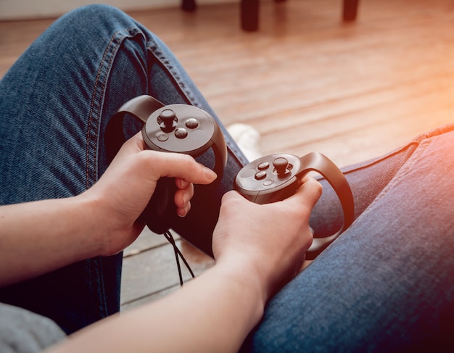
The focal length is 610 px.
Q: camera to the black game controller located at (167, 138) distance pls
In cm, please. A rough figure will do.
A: 50 cm or so.
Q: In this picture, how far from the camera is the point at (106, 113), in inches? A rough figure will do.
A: Looks like 21 in.
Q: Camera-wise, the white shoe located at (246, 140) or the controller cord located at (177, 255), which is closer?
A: I'd say the controller cord.
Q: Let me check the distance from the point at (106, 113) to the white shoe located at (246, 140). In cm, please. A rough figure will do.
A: Around 39 cm.
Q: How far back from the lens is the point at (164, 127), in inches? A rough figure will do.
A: Around 20 in.
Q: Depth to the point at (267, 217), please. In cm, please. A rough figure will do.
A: Estimated at 46 cm.
